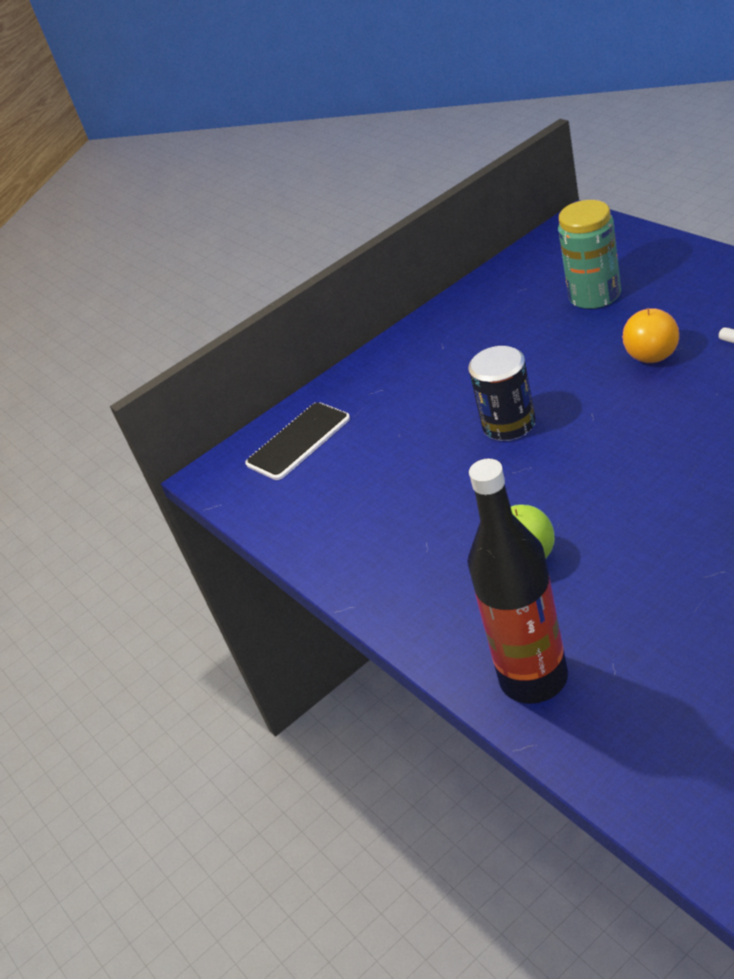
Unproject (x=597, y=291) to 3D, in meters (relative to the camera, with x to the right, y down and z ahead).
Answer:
(0.344, -0.295, 1.692)

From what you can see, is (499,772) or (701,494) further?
(499,772)

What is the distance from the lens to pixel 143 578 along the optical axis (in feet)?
8.090

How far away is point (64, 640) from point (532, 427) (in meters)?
1.264

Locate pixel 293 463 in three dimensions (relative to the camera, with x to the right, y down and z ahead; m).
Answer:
(-0.103, -0.037, 1.604)

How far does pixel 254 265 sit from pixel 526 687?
2.431 meters

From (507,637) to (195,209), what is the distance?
115.98 inches

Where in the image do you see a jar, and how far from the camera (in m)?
[590, 253], 1.651 m

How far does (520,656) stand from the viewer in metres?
1.158

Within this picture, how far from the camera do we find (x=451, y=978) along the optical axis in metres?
1.649

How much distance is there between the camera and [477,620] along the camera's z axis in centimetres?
131.4

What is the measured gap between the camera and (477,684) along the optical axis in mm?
1245

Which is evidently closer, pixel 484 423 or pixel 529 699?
pixel 529 699

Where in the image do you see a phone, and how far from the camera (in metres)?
[297,441], 1.639 metres

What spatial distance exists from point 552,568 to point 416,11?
2892 mm

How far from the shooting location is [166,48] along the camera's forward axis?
13.476 ft

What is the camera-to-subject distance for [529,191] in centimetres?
190.6

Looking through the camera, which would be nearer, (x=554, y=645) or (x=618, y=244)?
(x=554, y=645)

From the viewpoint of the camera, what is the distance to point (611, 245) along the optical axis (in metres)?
1.657
